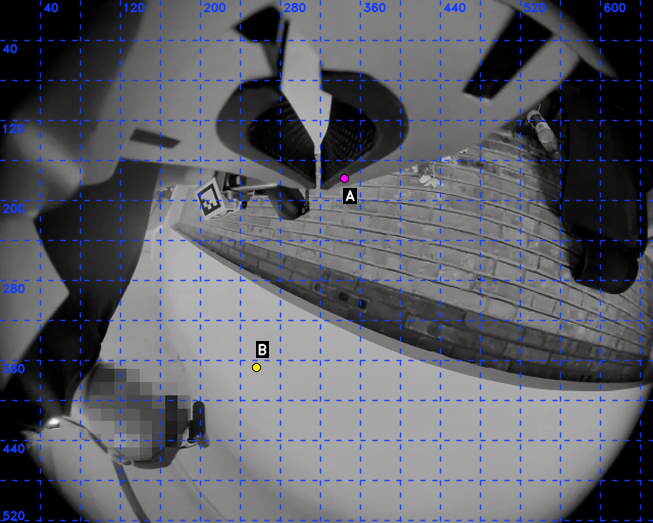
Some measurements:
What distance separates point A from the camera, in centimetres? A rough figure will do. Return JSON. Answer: {"answer_cm": 9}
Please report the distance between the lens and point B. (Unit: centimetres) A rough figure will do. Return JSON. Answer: {"answer_cm": 54}
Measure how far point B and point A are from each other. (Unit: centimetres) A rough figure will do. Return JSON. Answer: {"answer_cm": 74}
